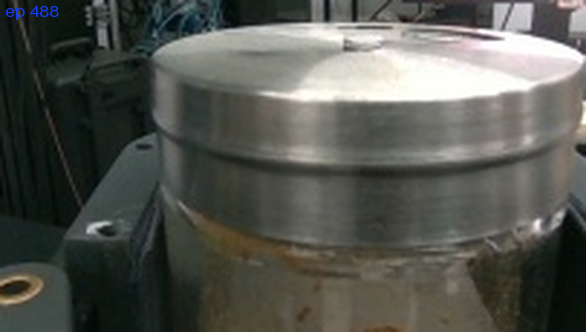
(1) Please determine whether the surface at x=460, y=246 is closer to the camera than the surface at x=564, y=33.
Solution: Yes.
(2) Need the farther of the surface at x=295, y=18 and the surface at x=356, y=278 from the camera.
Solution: surface at x=295, y=18
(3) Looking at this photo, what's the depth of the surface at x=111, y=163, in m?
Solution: 1.90
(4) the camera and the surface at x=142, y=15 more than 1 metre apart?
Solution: Yes.
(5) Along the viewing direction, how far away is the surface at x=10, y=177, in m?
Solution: 1.24
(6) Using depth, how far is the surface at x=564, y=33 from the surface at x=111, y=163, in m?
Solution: 1.29
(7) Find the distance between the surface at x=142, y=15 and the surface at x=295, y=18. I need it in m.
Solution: 0.65
